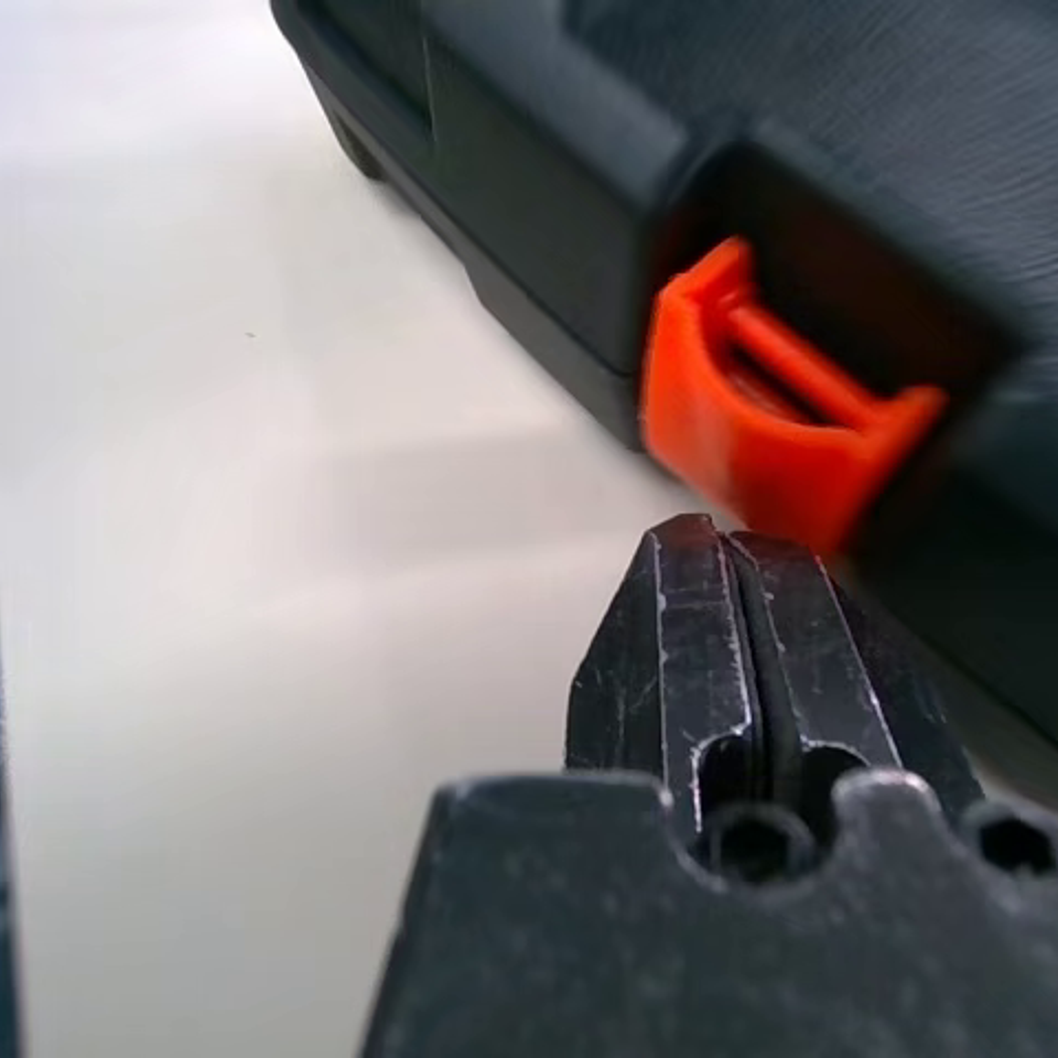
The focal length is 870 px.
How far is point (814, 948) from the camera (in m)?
0.045
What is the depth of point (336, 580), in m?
0.132
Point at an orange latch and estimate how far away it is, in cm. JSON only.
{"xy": [774, 415], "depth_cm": 9.1}
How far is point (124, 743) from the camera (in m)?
0.117
